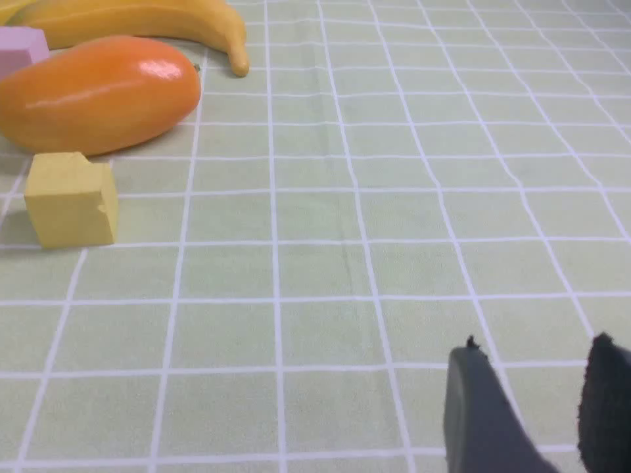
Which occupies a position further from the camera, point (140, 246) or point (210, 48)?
point (210, 48)

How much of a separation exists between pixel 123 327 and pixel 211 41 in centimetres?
26.8

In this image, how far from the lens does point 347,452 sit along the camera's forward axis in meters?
0.22

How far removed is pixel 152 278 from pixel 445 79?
0.27 meters

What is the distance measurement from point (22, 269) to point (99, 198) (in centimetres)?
5.2

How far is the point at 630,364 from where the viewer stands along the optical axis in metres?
0.10

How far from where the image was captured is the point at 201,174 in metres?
0.35

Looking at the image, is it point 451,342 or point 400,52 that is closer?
point 451,342

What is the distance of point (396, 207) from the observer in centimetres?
33.2

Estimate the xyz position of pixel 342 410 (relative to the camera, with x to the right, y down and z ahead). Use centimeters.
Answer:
(1.1, 7.0, 23.7)

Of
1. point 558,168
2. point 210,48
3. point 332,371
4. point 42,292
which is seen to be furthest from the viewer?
point 210,48

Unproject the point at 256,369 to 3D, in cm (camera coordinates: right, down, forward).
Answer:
(-2.5, 5.6, 25.0)

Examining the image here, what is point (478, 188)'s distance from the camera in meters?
0.35

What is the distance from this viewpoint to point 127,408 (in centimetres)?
23.4

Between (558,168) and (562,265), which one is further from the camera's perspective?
(558,168)

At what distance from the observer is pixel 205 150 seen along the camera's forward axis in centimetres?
36.7

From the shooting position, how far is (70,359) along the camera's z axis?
9.84 inches

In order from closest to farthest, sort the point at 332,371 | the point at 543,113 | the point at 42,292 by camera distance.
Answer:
the point at 332,371
the point at 42,292
the point at 543,113

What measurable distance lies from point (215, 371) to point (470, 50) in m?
0.35

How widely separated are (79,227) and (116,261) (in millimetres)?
25

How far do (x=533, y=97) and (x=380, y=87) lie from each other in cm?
10.7

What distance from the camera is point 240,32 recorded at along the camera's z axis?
44.6 centimetres

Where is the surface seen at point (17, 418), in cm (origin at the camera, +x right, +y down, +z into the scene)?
(-11.6, 7.1, 22.9)
